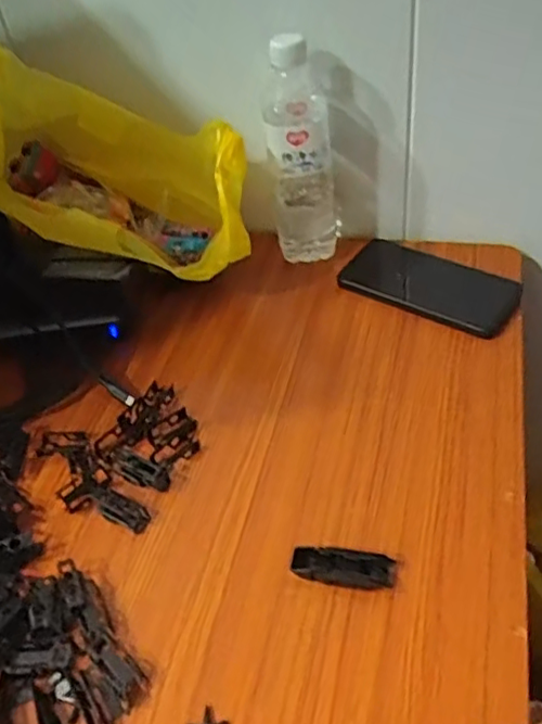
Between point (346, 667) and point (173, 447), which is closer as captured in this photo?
point (346, 667)

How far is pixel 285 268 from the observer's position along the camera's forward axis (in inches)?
27.42

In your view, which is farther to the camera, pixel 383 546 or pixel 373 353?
pixel 373 353

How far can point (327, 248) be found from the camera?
73.0 cm

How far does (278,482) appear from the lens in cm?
49.4

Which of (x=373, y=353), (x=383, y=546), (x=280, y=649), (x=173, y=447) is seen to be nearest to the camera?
(x=280, y=649)

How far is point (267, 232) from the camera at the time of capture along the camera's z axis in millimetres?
719

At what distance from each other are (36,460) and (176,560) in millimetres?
162

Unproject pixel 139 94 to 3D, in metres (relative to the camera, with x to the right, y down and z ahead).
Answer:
(-0.139, -0.281, 0.693)

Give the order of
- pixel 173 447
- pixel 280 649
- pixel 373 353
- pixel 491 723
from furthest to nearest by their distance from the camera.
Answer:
pixel 373 353, pixel 173 447, pixel 280 649, pixel 491 723

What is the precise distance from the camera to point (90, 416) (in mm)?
572

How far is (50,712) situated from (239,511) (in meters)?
0.17

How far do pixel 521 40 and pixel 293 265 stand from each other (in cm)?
38.5

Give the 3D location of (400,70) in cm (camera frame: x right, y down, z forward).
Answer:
(14.7, -33.0, 73.9)

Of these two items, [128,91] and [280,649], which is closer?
[280,649]

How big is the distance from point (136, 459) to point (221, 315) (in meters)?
0.19

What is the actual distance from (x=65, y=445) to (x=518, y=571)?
1.200 feet

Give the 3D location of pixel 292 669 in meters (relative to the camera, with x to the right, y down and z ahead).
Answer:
(0.013, 0.188, 0.394)

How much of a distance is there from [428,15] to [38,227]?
0.43 m

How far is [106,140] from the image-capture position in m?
0.67

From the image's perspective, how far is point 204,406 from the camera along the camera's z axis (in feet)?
1.83

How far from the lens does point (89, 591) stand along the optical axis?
0.44 meters

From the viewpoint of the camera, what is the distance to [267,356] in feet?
2.06
